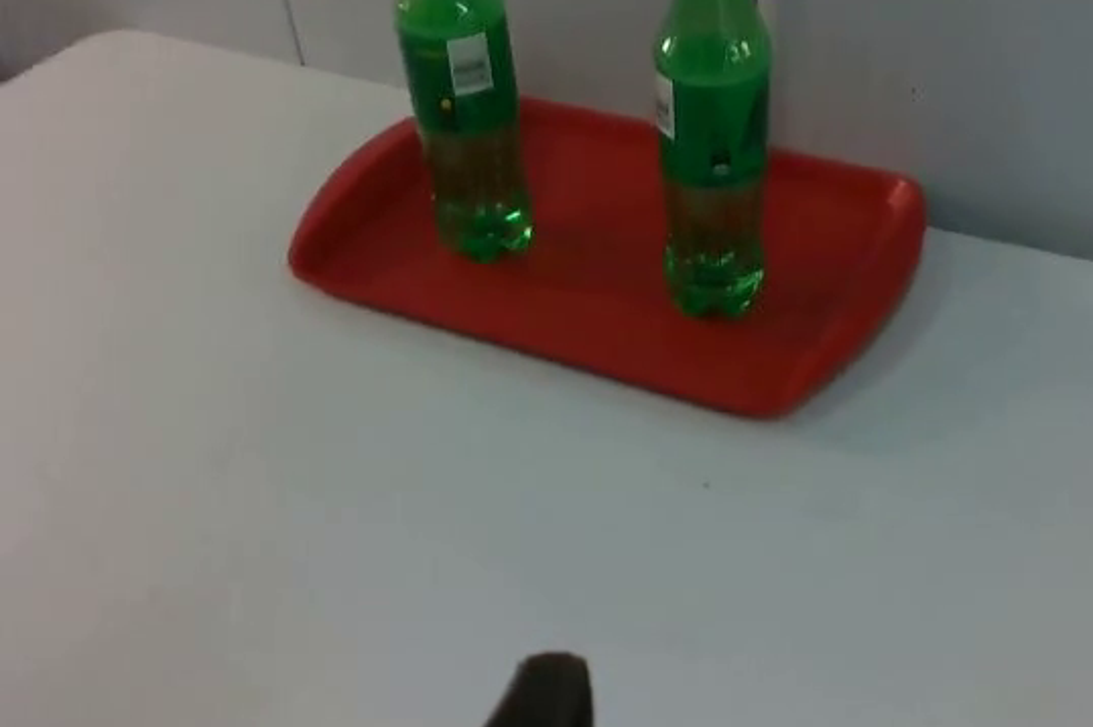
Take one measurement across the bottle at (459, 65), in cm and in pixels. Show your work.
Real size: about 5.9 cm
Edge pixels: (407, 73), (510, 58)
Size in the image = sqrt((510 - 407)^2 + (73 - 58)^2) = 104 px
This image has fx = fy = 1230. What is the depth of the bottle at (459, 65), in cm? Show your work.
Depth = focal length * real size / size in the image = 1230 * 5.9 / 104 = 69.8 cm
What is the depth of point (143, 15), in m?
1.064
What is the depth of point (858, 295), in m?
0.736
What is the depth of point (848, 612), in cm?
57.3
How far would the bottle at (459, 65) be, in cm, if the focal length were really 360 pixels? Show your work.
Depth = focal length * real size / size in the image = 360 * 5.9 / 104 = 20.4 cm
